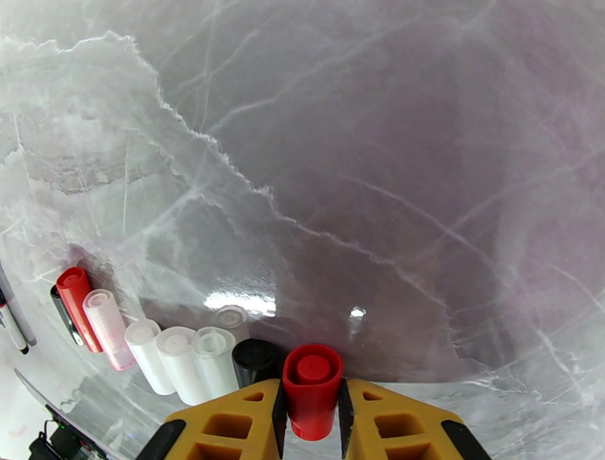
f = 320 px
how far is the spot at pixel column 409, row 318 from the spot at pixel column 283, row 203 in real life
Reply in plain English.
From the spot at pixel column 283, row 203 to the spot at pixel column 409, row 318 it is 0.045 m.
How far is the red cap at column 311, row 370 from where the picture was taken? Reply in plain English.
From the viewpoint of this photo, the red cap at column 311, row 370 is 0.083 m away.
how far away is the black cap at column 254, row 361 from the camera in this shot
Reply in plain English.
From the viewpoint of this photo, the black cap at column 254, row 361 is 0.090 m away.
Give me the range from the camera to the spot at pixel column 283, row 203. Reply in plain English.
In camera coordinates, the spot at pixel column 283, row 203 has a depth of 0.077 m.
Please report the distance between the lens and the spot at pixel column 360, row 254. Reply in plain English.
Seen from the camera, the spot at pixel column 360, row 254 lies at a depth of 0.078 m.
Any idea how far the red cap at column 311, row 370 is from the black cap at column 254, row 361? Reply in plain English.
The actual distance between the red cap at column 311, row 370 and the black cap at column 254, row 361 is close to 0.018 m.
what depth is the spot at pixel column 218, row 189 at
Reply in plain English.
The spot at pixel column 218, row 189 lies at roughly 0.080 m from the camera.
